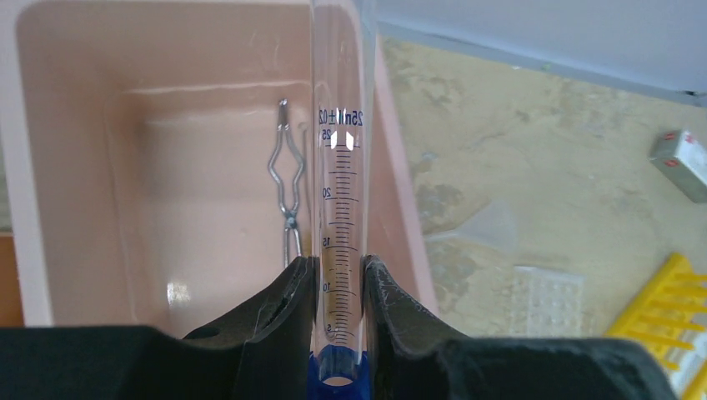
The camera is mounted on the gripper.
Q1. Need the camera-distance difference: point column 419, row 192 minus point column 89, row 152.
A: 17cm
B: 5cm
C: 9cm
A1. A

Q2. i need the depth for point column 447, row 134
A: 43cm
B: 63cm
A2. A

Q3. Which lies at a shorter distance from the camera: point column 213, row 88 or point column 639, row 300?
A: point column 213, row 88
B: point column 639, row 300
A3. A

Q4. in the picture how much farther away point column 115, row 22 is than point column 10, row 132
In centimeters, please. A rough figure will do.
A4. 4cm

